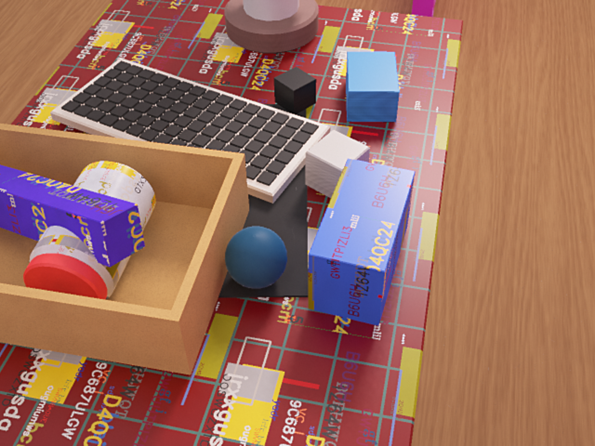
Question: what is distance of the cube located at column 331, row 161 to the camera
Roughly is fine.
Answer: 0.71 meters.

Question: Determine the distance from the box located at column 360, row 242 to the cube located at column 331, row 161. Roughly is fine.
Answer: 0.14 meters.

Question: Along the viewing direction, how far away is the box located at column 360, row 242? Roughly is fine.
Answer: 0.59 meters.

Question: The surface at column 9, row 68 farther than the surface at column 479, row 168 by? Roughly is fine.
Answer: 0.33 meters.

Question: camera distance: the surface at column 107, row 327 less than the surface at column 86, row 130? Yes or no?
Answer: Yes.

